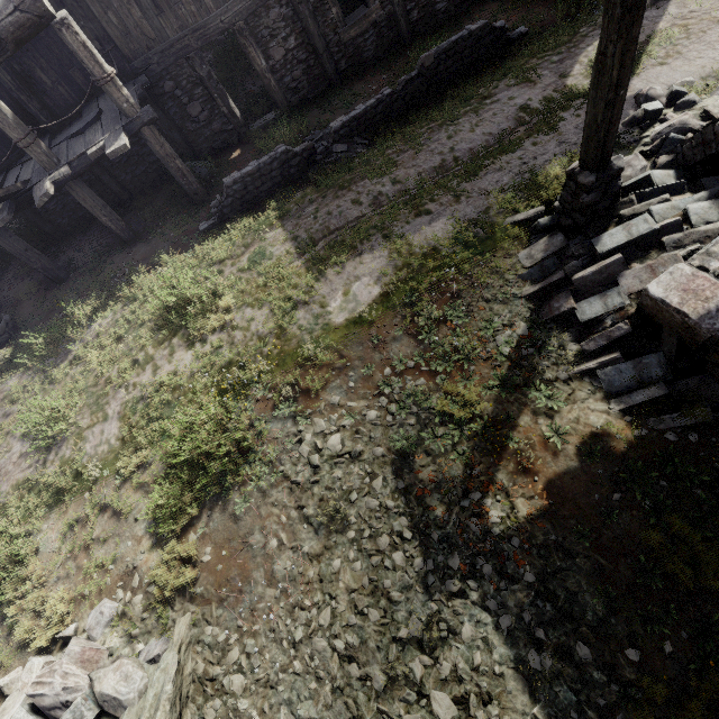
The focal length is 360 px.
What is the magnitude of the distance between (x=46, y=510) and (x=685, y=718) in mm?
9344

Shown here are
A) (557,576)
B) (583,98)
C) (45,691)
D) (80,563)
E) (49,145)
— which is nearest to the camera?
(557,576)

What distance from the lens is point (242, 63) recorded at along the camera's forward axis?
42.6 feet

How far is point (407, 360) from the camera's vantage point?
19.4 feet

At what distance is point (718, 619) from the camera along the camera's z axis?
11.9 ft

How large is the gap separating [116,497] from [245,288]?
4.62 meters

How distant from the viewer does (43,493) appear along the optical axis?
6781 mm

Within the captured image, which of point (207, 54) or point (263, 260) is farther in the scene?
point (207, 54)

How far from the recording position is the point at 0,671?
5.38 metres

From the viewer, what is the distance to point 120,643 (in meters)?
5.09

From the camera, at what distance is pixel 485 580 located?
169 inches

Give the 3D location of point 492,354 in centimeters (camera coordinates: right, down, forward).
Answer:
(206, -8, 557)

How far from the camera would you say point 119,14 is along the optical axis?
337 inches

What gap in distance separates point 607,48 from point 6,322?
544 inches

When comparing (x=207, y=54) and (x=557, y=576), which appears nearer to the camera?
(x=557, y=576)

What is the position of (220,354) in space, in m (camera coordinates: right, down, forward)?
(-2.75, -0.10, 7.12)

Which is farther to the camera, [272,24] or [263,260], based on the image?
[272,24]

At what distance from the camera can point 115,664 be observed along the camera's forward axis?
4801 mm

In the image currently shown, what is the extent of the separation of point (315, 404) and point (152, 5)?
1053 centimetres

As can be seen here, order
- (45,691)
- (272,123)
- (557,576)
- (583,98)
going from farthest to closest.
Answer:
(272,123), (583,98), (45,691), (557,576)

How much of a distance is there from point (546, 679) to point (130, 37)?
14.5 metres

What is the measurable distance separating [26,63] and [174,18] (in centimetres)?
366

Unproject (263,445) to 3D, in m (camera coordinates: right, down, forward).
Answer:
(-1.61, 1.44, 6.01)
